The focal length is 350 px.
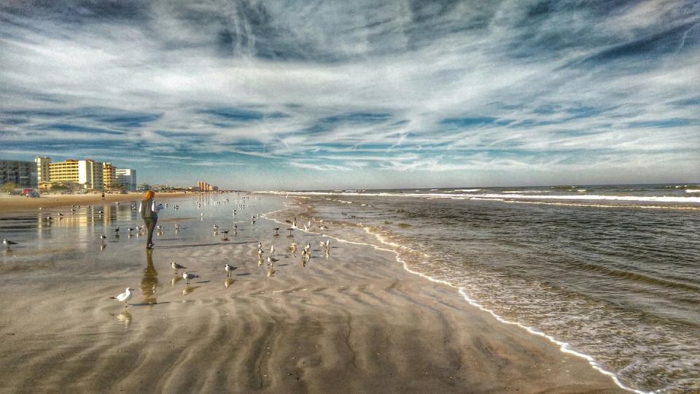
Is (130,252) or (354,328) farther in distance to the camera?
(130,252)

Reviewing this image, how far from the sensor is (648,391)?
4.67m

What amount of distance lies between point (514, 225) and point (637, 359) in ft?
65.7

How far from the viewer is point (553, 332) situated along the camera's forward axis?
257 inches

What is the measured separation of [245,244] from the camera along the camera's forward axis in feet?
54.6

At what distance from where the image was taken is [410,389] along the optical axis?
14.8ft

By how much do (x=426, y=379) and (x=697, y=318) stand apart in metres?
6.67

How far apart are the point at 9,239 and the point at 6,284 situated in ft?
37.3

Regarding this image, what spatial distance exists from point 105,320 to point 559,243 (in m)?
18.0

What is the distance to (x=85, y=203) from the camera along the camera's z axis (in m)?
56.0

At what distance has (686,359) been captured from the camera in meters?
5.53

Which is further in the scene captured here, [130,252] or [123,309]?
[130,252]

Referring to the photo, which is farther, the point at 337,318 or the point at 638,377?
the point at 337,318

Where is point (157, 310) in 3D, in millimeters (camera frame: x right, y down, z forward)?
(-4016, 2370, 7250)

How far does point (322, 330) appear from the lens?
6367mm

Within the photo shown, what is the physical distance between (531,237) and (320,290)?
46.7 feet

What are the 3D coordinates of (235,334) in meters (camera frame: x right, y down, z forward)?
(-1.99, 2.39, 6.02)

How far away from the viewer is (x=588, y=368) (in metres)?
5.20

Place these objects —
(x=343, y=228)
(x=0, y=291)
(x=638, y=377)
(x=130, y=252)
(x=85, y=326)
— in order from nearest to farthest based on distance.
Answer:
1. (x=638, y=377)
2. (x=85, y=326)
3. (x=0, y=291)
4. (x=130, y=252)
5. (x=343, y=228)

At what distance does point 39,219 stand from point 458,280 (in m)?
33.1

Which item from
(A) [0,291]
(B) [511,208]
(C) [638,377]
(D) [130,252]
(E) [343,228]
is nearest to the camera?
(C) [638,377]

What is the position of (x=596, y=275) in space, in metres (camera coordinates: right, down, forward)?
(7.74, 2.46, 10.88)

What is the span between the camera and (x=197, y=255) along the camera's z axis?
44.5ft
